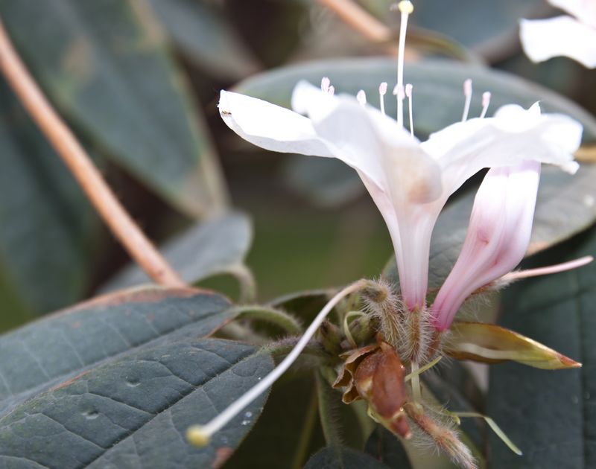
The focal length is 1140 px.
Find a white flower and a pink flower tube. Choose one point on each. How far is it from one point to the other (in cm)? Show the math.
White flower: pixel (404, 156), depth ≈ 14.7 cm
Pink flower tube: pixel (491, 237), depth ≈ 16.1 cm
Difference in the image plane ≈ 1.7 cm
Depth difference = 16.1 − 14.7 = 1.4 cm
Total distance = √(difference in the image plane² + depth difference²) = √(1.7² + 1.4²) = 2.2 cm
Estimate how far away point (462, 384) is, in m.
0.210
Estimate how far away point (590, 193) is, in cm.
20.6
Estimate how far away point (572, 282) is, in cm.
20.0
